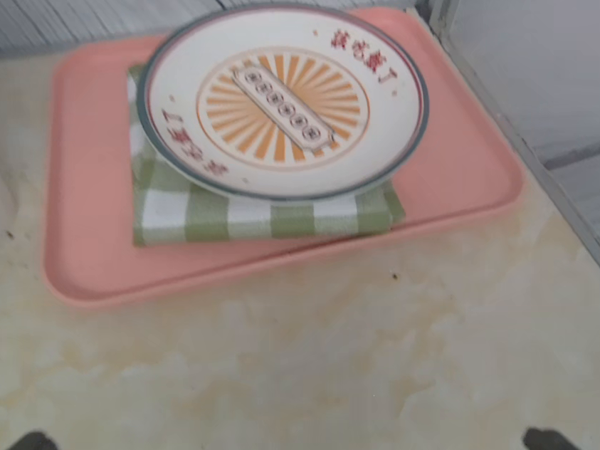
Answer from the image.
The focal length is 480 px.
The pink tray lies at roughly 12 in from the camera.
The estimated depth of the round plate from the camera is 13 in.
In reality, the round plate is 7 in wide.
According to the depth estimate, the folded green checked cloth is 11 in from the camera.
